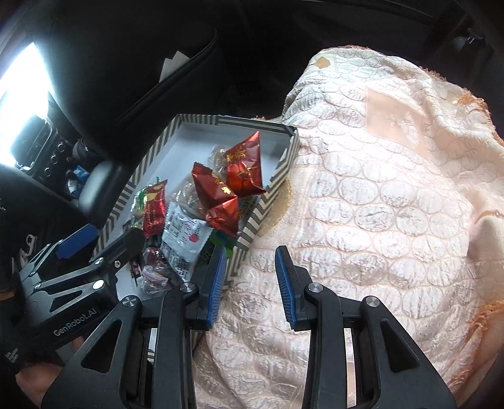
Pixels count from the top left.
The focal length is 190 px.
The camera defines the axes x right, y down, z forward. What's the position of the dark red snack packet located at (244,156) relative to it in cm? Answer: (-0.5, -4.8, 18.7)
